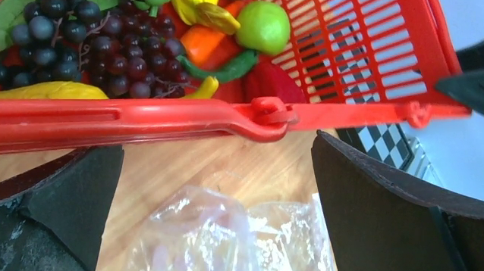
Tell me how far the end effector's fingertips are from the red pepper. I need it in millimeters. Digits only. 261
